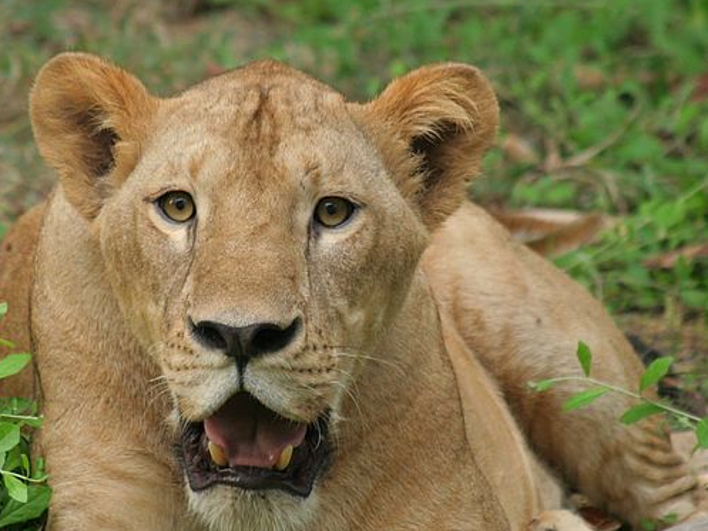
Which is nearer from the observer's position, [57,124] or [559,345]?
[57,124]

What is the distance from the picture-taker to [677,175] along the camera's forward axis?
46.5 feet

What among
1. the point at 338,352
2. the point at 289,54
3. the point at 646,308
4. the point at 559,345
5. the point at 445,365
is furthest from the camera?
the point at 289,54

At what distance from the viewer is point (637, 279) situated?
12721 mm

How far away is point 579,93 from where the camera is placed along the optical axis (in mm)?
15416

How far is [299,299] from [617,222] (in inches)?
250

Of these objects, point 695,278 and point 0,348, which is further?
point 695,278

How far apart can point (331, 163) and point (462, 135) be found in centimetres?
86

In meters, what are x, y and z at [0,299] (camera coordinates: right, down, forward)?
(-0.83, 0.08, 9.33)

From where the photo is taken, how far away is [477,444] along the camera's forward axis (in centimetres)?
930

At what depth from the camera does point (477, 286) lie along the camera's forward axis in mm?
10590

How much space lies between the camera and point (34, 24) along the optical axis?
16.4 meters

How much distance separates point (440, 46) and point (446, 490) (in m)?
8.10

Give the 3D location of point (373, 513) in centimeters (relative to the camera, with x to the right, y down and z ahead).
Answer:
(4, 50, 804)

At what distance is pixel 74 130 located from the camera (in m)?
8.08

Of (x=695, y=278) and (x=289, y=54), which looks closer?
(x=695, y=278)

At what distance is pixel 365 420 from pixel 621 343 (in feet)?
9.51

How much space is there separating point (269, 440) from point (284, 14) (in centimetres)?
971

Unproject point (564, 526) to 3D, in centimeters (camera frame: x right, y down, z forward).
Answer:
(51, 63, 967)

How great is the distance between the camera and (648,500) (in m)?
10.3

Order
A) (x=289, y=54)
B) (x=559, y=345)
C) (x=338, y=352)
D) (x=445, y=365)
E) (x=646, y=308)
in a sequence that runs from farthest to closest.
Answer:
(x=289, y=54)
(x=646, y=308)
(x=559, y=345)
(x=445, y=365)
(x=338, y=352)

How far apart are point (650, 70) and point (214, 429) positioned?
874 centimetres

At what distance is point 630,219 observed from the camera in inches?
522
